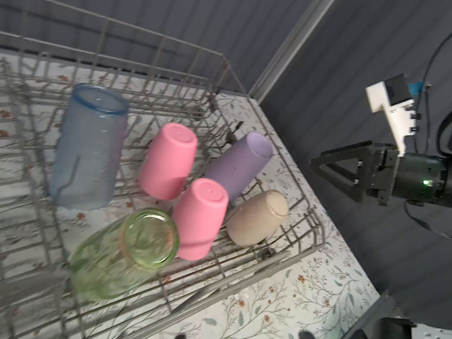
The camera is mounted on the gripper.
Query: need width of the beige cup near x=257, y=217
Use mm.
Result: Width-wise, the beige cup near x=257, y=217 comes in at 70 millimetres.
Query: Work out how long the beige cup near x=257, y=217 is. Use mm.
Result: Physically, the beige cup near x=257, y=217 is about 119 millimetres in length.
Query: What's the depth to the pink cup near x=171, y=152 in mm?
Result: The pink cup near x=171, y=152 has a depth from the camera of 434 millimetres.
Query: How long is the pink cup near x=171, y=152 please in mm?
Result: The maximum extent of the pink cup near x=171, y=152 is roughly 120 millimetres.
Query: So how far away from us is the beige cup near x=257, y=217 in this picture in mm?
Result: The range from the camera to the beige cup near x=257, y=217 is 482 millimetres.
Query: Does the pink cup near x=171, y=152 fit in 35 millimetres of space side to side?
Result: nope
